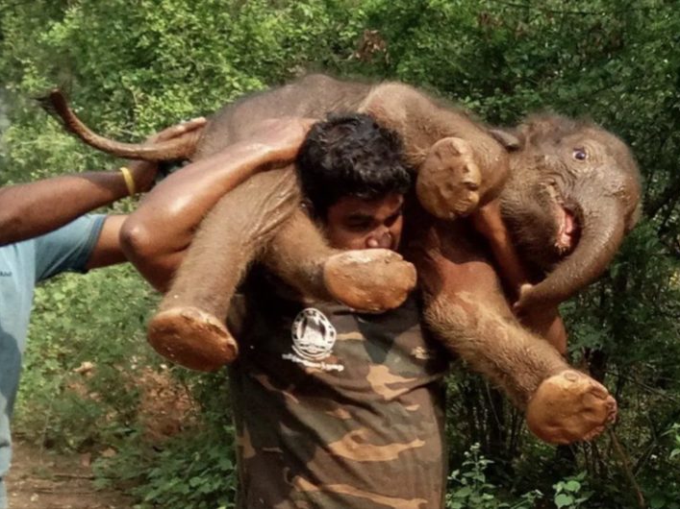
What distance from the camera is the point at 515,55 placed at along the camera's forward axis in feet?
20.9

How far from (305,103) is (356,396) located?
75 centimetres

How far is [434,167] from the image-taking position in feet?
9.49

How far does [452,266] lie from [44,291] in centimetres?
634

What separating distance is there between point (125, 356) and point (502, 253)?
16.4 ft

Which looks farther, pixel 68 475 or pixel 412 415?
pixel 68 475

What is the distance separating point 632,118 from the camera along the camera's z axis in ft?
19.3

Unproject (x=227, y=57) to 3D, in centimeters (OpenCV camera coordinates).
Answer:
(-65, -114, 761)

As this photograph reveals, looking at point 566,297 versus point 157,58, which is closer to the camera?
point 566,297

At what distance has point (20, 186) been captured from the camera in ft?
9.67

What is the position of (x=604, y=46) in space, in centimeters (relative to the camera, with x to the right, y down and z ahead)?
(124, -97, 619)

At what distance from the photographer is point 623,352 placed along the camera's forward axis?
20.1ft

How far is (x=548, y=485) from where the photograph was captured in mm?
6567

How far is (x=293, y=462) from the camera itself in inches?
120

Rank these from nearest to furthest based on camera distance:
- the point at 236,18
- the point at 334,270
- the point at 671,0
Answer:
the point at 334,270
the point at 671,0
the point at 236,18

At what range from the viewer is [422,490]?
309cm

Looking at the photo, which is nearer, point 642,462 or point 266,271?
point 266,271

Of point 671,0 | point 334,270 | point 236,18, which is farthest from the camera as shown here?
point 236,18

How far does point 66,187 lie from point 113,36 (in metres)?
5.71

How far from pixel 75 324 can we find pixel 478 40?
329 cm

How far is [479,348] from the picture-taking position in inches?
121

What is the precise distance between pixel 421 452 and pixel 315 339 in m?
0.37

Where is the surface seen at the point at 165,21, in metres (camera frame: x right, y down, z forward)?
(-1.03, -1.38, 7.85)
